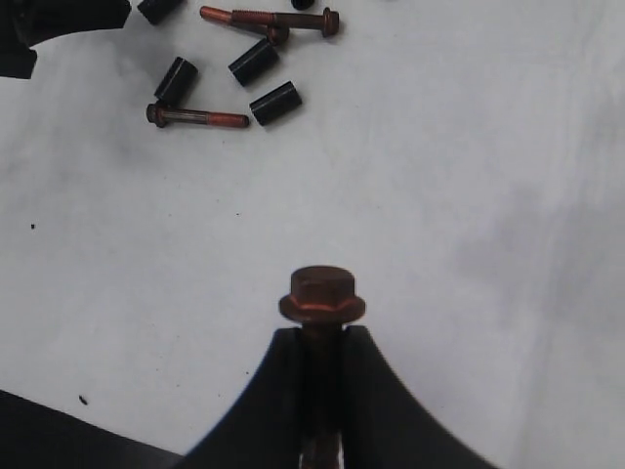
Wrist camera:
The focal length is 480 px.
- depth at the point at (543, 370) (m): 0.286
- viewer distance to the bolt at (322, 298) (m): 0.100
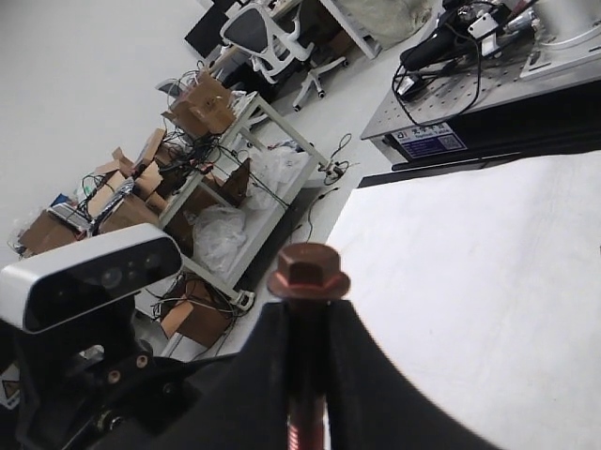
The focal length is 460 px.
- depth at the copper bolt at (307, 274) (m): 0.112
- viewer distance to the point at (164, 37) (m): 3.863
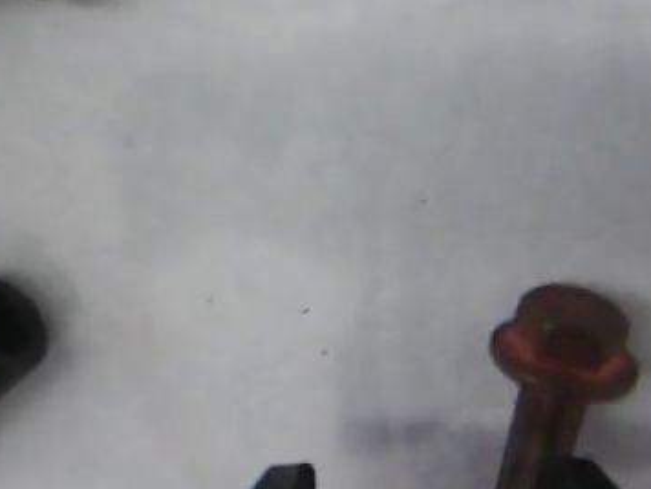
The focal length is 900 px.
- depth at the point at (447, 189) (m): 0.134
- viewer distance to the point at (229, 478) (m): 0.154
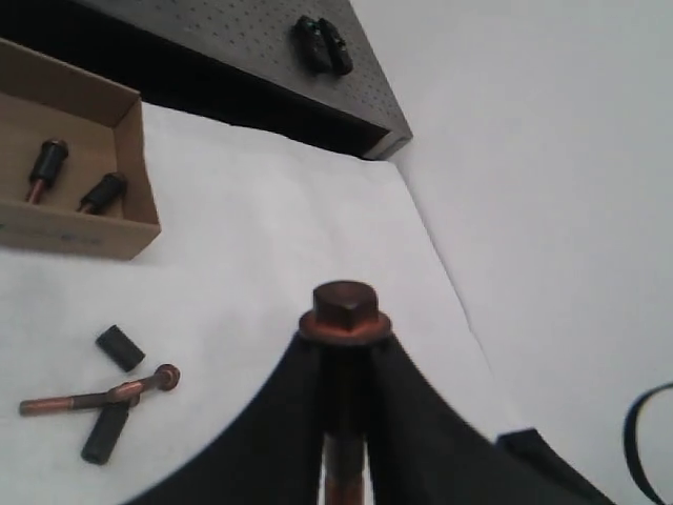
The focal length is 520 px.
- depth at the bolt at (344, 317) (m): 0.106
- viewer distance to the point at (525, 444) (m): 0.203
